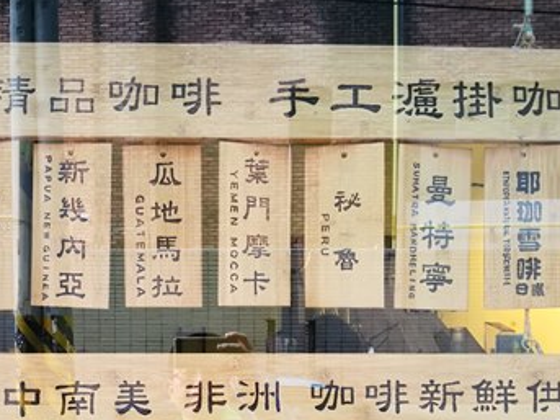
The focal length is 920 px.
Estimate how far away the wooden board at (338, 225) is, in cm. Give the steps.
Edge pixels: (345, 143), (345, 308)
Physical size ≈ 22.5 cm
Size in the image = 308 − 143 = 165 px
Depth = focal length × physical size / size in the image = 920 × 22.5 / 165 = 125.5 cm
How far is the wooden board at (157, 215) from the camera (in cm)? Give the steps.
Edge pixels: (163, 145), (161, 307)
Physical size ≈ 22.1 cm
Size in the image = √((163 − 161)² + (307 − 145)²) = 162 px
Depth = focal length × physical size / size in the image = 920 × 22.1 / 162 = 125.5 cm
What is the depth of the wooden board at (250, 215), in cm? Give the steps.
Edge pixels: (254, 142), (254, 307)
Physical size ≈ 22.4 cm
Size in the image = 307 − 142 = 165 px
Depth = focal length × physical size / size in the image = 920 × 22.4 / 165 = 124.9 cm
